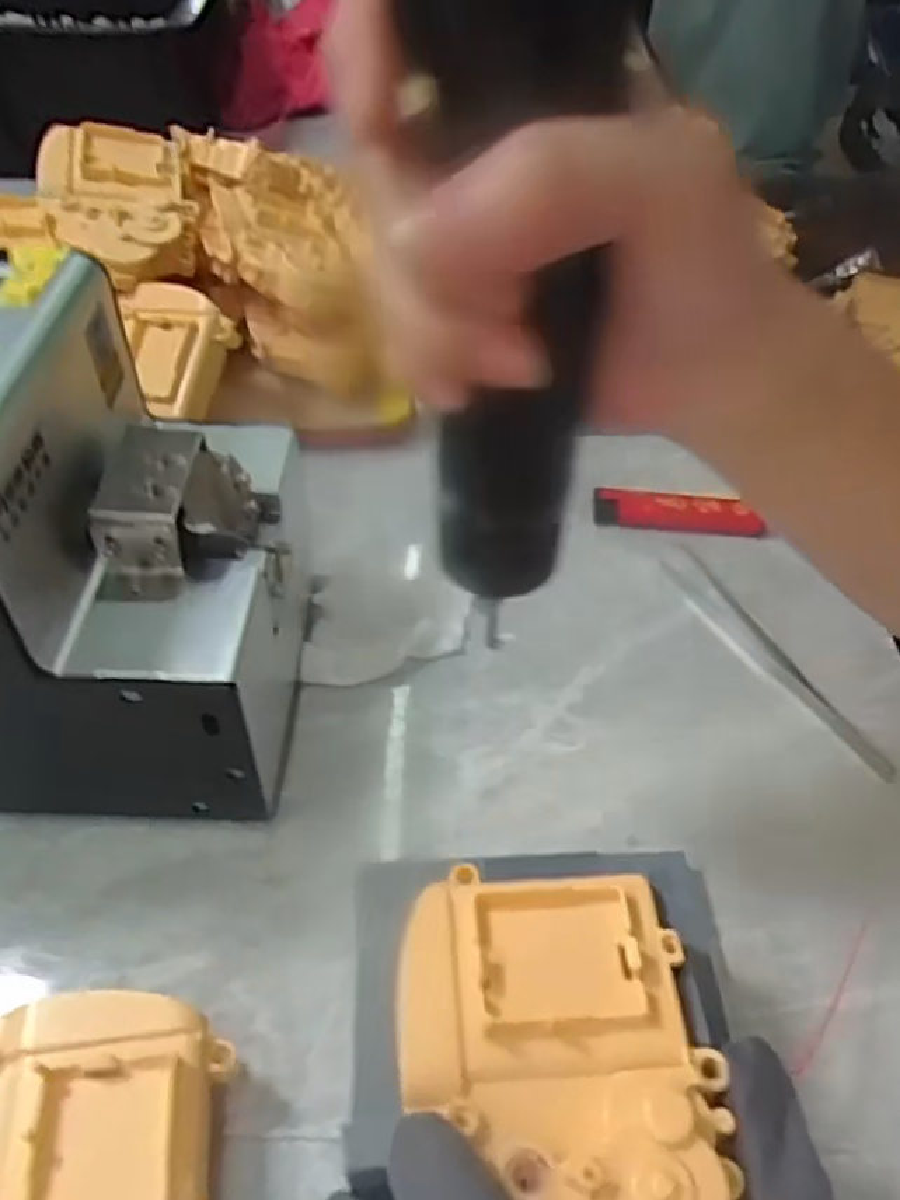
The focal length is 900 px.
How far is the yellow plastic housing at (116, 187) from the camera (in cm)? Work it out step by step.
Edges: (46, 208), (198, 208)
True span parallel to the image plane ≈ 7.8 cm
Span in the image = 198 − 46 = 152 px
Depth = focal length × true span ÷ span in the image = 900 × 7.8 ÷ 152 = 46.2 cm
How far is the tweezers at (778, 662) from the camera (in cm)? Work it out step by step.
Edges: (665, 551), (883, 781)
True span parallel to the image plane ≈ 13.0 cm
Span in the image = √((883 − 665)² + (781 − 551)²) = 317 px
Depth = focal length × true span ÷ span in the image = 900 × 13.0 ÷ 317 = 36.9 cm
